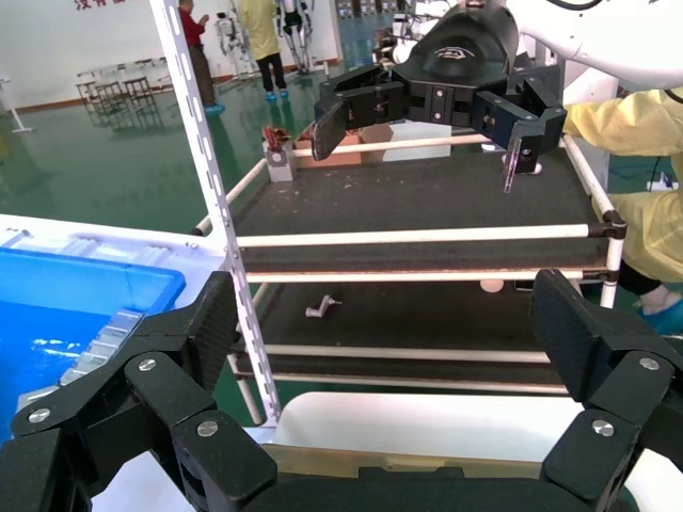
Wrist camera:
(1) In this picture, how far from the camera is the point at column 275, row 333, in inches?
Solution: Approximately 62.5 inches.
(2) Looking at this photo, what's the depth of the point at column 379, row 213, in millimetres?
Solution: 1363 millimetres.
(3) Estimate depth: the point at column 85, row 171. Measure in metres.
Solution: Roughly 4.251 metres from the viewpoint.
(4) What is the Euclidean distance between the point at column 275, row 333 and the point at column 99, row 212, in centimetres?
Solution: Roughly 267.6 centimetres in a straight line.
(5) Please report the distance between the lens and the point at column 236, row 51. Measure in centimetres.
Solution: I'd say 589.3 centimetres.
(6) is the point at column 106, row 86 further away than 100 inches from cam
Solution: Yes
